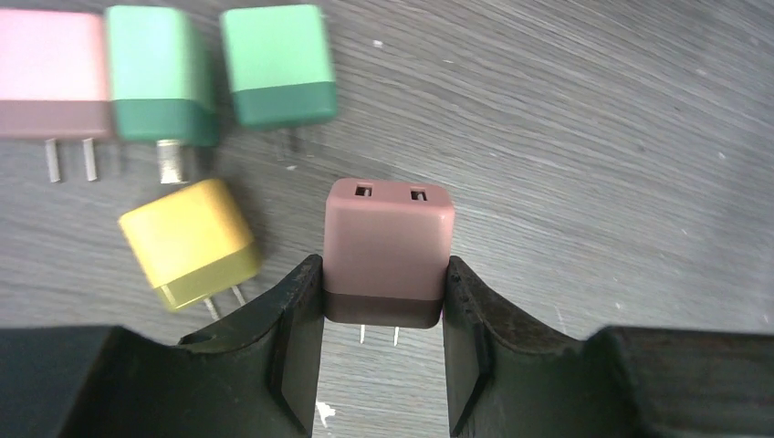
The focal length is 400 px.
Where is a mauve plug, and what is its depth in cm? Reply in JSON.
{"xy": [389, 239], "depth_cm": 12.1}
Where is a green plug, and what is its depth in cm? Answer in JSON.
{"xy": [274, 64], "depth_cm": 15.4}
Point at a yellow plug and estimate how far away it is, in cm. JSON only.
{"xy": [187, 239], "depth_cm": 15.7}
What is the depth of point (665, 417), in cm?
3.2
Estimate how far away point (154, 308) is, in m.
0.18
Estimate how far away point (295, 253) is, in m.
0.19
